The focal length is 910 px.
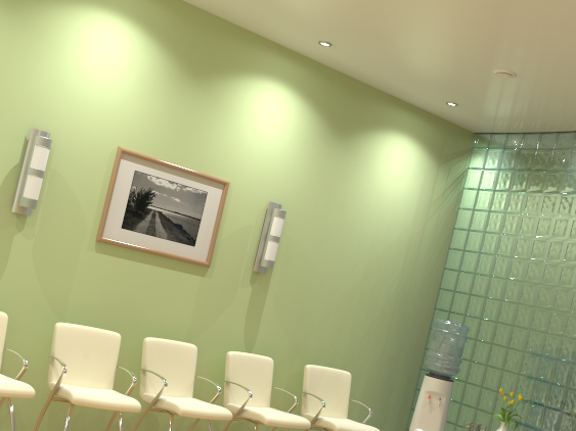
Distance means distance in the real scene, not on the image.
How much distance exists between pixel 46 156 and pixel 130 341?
5.06ft

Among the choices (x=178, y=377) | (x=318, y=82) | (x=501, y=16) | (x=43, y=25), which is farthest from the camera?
(x=318, y=82)

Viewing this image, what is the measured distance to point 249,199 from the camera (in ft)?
24.0

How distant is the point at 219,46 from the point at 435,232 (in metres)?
2.92

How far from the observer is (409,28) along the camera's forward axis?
6181mm

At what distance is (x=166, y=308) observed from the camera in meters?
6.90

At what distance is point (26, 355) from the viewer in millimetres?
6242

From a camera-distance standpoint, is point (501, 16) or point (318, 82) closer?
point (501, 16)

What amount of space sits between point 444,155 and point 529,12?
3.33m

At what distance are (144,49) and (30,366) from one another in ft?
7.87

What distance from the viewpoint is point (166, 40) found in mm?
6737

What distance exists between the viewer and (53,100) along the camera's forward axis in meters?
6.24

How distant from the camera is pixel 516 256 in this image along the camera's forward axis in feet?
26.6

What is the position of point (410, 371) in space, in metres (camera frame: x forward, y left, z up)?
(8.63, -1.18, -1.50)

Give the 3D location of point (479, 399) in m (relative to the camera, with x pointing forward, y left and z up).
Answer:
(8.02, -1.71, -1.65)

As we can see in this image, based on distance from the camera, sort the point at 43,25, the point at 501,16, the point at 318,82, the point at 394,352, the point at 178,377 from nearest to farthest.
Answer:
the point at 501,16
the point at 43,25
the point at 178,377
the point at 318,82
the point at 394,352

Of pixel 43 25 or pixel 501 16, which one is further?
pixel 43 25

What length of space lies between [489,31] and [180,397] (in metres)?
3.41

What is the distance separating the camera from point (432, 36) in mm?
6240

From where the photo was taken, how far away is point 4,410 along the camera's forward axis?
20.3 feet

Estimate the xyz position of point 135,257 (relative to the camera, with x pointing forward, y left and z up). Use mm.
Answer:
(6710, 1128, -316)

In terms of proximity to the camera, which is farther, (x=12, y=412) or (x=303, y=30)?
(x=303, y=30)

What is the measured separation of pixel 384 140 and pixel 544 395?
2609mm
